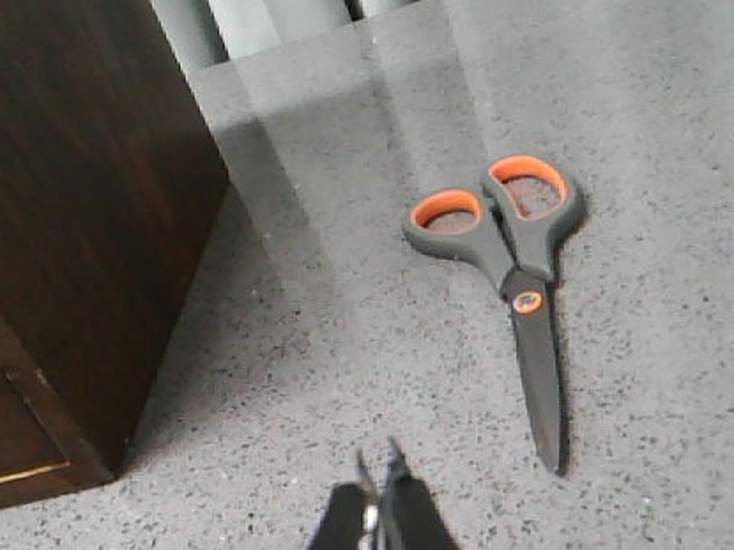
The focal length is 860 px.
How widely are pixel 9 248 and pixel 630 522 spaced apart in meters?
0.218

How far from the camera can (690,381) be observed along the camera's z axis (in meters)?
0.277

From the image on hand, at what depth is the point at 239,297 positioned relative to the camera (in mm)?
416

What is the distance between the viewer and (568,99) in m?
0.479

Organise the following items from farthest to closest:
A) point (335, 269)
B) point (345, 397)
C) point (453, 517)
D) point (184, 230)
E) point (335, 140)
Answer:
point (335, 140)
point (184, 230)
point (335, 269)
point (345, 397)
point (453, 517)

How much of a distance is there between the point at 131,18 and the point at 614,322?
0.289m

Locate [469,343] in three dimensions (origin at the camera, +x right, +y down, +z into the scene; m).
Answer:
(0.039, 0.026, 0.330)

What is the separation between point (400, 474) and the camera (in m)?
0.274

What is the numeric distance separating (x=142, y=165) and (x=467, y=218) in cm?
15.7

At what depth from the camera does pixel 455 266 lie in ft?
1.245

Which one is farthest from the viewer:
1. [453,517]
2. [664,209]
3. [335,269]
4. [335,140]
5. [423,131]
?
[335,140]

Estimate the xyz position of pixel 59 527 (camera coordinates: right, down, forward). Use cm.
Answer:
(-11.3, 9.3, 31.7)

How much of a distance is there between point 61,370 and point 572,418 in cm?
17.9

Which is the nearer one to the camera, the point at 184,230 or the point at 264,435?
the point at 264,435

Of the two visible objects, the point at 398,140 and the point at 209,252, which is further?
the point at 398,140

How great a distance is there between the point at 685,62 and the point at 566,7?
0.150 meters

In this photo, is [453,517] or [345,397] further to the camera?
[345,397]

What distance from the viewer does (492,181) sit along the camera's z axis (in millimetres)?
410

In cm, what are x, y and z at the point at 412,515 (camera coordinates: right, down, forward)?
(0.5, 2.8, 9.9)

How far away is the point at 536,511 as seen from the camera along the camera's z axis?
25.4cm

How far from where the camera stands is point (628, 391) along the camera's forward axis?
28.2cm

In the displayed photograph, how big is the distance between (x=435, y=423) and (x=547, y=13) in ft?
1.295

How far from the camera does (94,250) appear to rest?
0.354 meters
